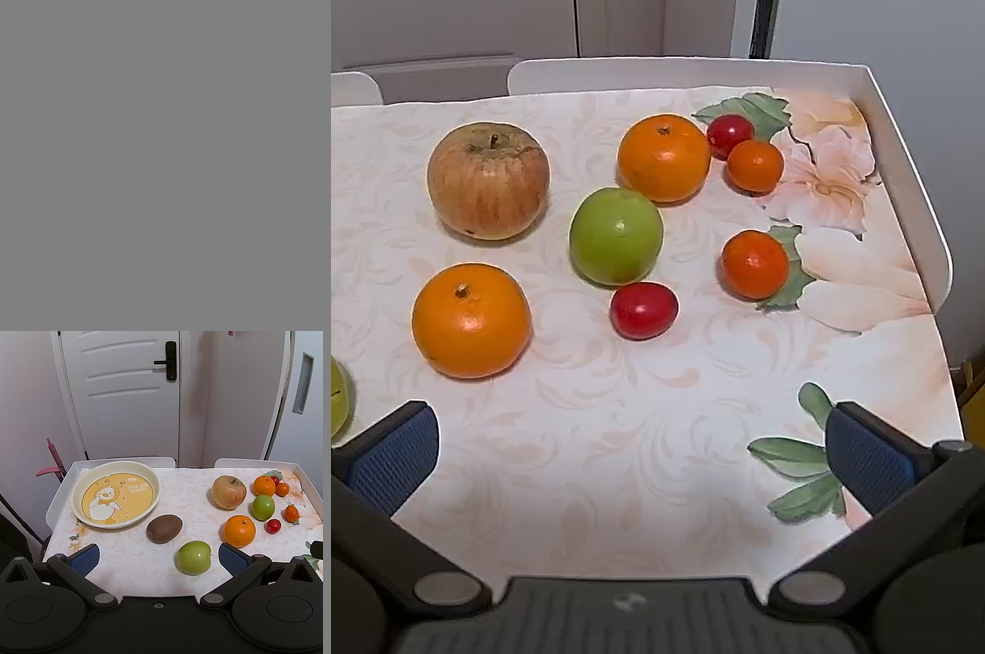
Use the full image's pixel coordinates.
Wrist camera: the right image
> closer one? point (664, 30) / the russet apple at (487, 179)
The russet apple at (487, 179) sits closer.
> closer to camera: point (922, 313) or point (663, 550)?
I'd say point (663, 550).
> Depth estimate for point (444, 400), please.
31.9 cm.
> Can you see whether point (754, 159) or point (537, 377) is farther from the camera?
It's point (754, 159).
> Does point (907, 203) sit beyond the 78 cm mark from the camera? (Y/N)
N.
